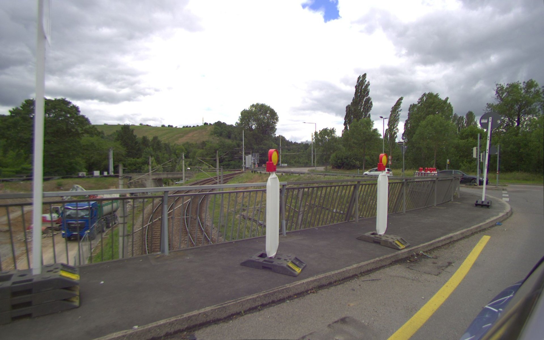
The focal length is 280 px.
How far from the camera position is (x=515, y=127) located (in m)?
43.5

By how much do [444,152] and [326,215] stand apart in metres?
55.5

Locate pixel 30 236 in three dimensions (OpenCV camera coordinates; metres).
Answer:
(-23.88, 6.69, 28.23)

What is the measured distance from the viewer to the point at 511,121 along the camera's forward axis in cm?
4718

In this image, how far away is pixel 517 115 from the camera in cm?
4913

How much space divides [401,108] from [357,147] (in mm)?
23689

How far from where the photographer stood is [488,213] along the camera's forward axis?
787cm

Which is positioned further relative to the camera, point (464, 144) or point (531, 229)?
point (464, 144)

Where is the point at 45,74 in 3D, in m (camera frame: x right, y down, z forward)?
(-2.07, -0.83, 2.62)

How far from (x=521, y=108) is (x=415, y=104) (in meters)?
31.7

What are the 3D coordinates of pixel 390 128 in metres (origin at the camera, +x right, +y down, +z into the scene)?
(29.37, -8.88, 67.42)

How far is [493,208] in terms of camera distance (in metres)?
8.76

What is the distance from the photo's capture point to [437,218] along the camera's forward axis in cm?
702

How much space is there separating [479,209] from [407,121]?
7810 cm

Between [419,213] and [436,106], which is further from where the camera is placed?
[436,106]

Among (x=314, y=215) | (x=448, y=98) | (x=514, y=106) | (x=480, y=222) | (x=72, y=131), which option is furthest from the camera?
(x=72, y=131)

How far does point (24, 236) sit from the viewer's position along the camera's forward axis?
27.8 m

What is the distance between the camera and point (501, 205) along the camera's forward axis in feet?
31.4

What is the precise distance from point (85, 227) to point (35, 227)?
7.25 m

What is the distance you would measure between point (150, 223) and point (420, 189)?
26.5m

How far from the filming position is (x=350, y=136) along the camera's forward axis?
52.5 m

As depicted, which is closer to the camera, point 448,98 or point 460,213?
point 460,213

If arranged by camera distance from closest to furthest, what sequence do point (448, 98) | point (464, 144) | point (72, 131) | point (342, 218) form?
point (342, 218) < point (464, 144) < point (448, 98) < point (72, 131)
